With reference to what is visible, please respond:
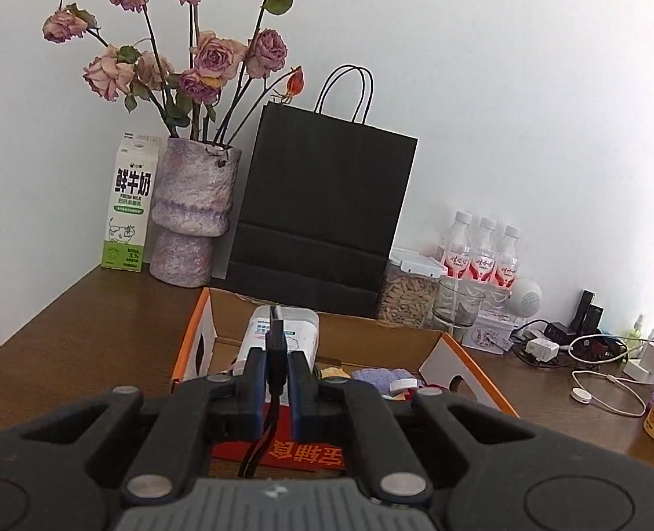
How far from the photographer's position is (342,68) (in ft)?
2.35

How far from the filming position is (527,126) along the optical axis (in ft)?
2.63

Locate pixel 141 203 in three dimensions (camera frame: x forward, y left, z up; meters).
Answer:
(0.661, 0.303, 0.102)

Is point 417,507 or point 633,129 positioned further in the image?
point 633,129

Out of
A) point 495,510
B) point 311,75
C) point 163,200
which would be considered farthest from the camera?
point 311,75

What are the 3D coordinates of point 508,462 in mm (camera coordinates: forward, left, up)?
(65, -32, -34)

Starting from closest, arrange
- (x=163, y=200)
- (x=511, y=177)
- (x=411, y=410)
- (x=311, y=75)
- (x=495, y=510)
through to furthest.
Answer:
1. (x=495, y=510)
2. (x=411, y=410)
3. (x=163, y=200)
4. (x=311, y=75)
5. (x=511, y=177)

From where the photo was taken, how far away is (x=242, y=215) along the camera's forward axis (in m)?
0.67

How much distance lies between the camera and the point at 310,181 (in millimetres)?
672

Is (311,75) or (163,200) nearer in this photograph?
(163,200)

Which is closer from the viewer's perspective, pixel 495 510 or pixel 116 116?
pixel 495 510

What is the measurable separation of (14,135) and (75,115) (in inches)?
5.83

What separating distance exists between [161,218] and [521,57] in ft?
2.53

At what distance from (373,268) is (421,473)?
652 millimetres

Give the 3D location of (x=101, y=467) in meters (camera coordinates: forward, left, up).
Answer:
(0.063, 0.038, -0.036)

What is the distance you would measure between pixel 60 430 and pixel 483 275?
0.83m

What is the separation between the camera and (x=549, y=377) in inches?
27.52

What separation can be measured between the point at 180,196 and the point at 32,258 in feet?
1.31

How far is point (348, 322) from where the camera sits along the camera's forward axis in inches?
21.74

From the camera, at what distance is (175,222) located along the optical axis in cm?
64.8

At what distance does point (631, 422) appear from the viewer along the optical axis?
570mm

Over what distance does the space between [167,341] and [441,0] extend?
77.5 centimetres

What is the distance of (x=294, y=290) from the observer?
0.71 meters
